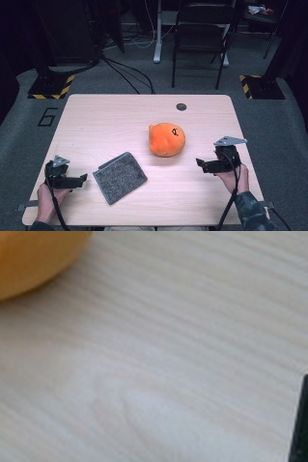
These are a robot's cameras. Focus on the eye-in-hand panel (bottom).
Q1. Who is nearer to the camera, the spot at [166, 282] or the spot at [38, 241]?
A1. the spot at [38, 241]

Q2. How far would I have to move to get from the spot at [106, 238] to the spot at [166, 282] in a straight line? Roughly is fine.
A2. around 4 centimeters

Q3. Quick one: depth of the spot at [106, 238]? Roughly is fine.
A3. around 27 centimeters

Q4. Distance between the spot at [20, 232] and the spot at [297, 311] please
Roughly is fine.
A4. around 15 centimeters

